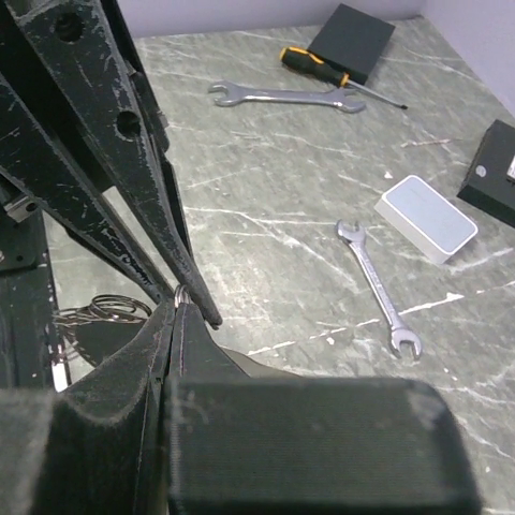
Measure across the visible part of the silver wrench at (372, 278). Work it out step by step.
Physical size: about 14.9 cm
Endpoints: (345, 224), (404, 342)
Size in the image = sqrt((404 - 345)^2 + (342 - 224)^2) = 132 px
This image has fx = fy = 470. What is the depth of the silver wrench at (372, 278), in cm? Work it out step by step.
Distance = focal length * physical size / size in the image = 470 * 14.9 / 132 = 53.1 cm
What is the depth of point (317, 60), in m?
0.676
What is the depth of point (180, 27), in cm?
71.8
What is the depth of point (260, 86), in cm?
66.6
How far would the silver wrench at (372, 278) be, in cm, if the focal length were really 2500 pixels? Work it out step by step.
Distance = focal length * physical size / size in the image = 2500 * 14.9 / 132 = 282.2 cm
